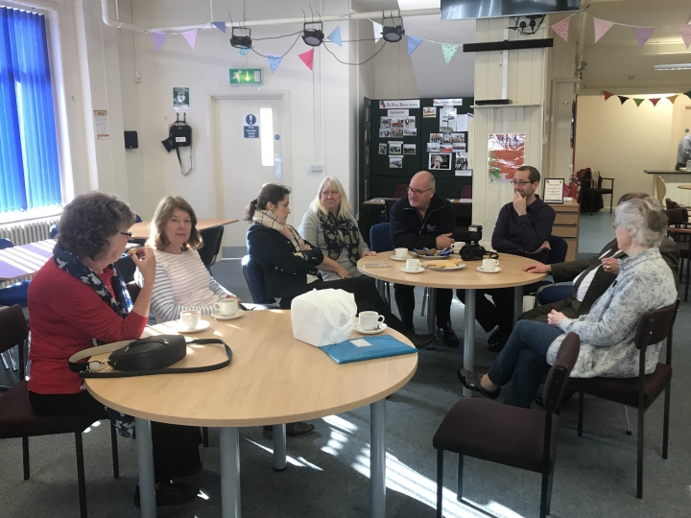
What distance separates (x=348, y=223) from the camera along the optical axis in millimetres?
4211

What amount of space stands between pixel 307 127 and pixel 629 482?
5.98m

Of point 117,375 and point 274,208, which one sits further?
point 274,208

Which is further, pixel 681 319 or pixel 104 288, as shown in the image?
pixel 681 319

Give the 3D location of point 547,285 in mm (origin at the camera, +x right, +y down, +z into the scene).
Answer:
(1486, 194, 4346)

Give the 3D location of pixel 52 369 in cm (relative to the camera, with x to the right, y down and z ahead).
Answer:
(-102, 39, 210)

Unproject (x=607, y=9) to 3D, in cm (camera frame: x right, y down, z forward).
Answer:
(350, -333, 785)

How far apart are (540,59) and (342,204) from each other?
2251mm

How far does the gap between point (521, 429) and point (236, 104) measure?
6523 mm

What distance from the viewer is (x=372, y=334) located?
2.22 metres

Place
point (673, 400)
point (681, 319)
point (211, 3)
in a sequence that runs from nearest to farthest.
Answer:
point (673, 400), point (681, 319), point (211, 3)

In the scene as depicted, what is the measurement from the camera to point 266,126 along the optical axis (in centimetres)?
770

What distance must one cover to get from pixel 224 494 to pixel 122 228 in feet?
3.25

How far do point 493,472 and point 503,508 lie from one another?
26 cm

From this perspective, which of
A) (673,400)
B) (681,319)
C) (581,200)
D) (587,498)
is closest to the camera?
(587,498)

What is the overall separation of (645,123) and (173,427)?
552 inches

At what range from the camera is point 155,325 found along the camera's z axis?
7.91 ft

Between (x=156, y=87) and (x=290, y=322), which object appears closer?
(x=290, y=322)

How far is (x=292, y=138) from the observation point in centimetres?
765

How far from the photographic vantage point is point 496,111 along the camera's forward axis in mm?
5229

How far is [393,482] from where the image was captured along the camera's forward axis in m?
2.54

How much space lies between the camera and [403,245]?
4.25 metres

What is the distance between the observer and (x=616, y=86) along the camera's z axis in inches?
501
